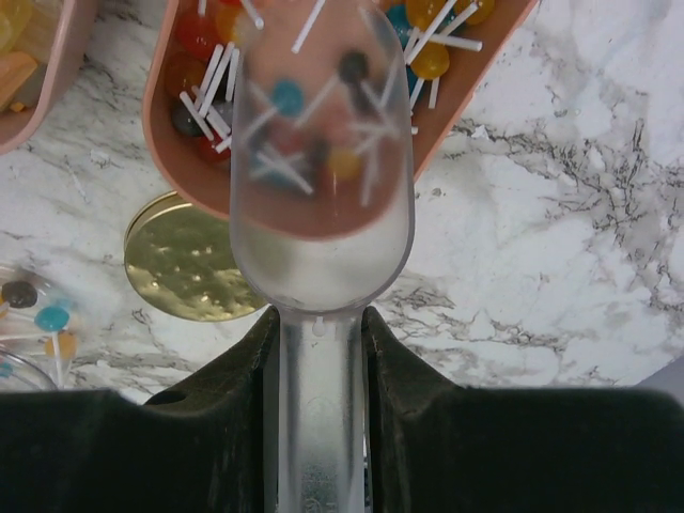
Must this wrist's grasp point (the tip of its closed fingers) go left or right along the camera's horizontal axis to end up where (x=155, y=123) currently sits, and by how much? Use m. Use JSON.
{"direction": "left", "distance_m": 0.058}

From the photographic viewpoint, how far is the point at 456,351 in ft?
1.10

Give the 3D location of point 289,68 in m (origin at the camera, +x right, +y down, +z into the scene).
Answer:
(-0.017, -0.059, 0.129)

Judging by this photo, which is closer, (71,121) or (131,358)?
(71,121)

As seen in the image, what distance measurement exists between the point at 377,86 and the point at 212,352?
8.31 inches

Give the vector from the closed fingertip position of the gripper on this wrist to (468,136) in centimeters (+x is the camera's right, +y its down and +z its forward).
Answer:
(6.8, -8.2, 6.2)

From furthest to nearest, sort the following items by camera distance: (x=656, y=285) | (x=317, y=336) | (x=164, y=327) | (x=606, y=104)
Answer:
1. (x=656, y=285)
2. (x=164, y=327)
3. (x=606, y=104)
4. (x=317, y=336)

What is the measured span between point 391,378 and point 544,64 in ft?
0.59

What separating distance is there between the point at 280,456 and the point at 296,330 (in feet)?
0.12

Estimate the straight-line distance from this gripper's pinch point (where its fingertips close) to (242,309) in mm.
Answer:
108

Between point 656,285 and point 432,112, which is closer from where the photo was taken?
point 432,112

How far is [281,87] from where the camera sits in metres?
0.13

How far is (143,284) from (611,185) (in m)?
0.28

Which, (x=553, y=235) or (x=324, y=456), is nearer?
(x=324, y=456)

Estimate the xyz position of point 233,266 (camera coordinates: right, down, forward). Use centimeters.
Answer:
(-5.9, 0.4, 22.1)

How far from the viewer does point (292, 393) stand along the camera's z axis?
0.12 m

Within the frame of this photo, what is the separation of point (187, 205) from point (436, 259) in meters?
0.15

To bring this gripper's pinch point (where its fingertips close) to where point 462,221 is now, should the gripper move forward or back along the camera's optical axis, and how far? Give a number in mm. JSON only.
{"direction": "forward", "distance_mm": 98}

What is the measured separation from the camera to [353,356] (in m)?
0.13

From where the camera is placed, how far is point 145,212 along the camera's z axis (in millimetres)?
200

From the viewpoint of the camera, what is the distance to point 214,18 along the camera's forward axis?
0.14 meters

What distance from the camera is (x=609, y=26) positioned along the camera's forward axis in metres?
0.19

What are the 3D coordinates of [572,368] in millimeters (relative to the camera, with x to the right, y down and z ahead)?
(215, 103, 393)

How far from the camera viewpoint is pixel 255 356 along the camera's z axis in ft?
0.32

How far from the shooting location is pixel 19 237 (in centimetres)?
19.9

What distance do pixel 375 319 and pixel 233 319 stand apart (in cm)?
14.0

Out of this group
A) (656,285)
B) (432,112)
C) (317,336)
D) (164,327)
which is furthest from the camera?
(656,285)
